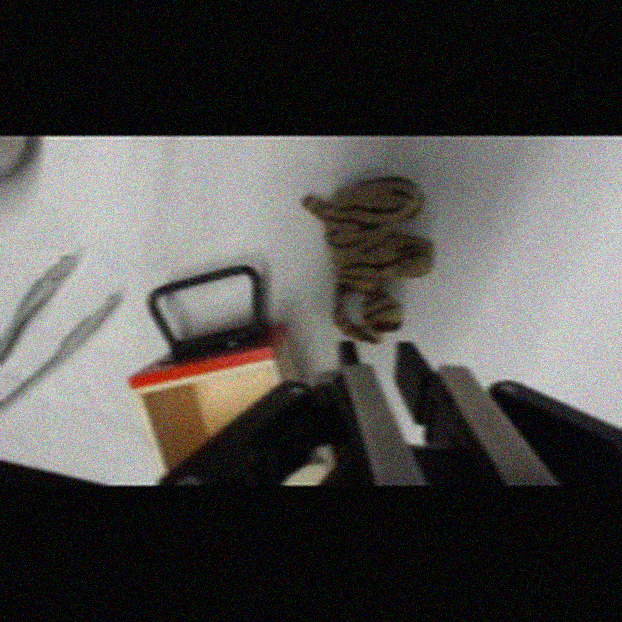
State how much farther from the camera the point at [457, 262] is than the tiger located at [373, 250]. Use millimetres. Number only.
63
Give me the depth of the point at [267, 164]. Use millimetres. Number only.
294
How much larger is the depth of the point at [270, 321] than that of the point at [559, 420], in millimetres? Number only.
238
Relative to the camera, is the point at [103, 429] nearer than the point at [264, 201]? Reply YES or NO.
NO
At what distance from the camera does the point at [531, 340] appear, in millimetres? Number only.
332
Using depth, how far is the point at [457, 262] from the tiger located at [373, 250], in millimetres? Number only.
110
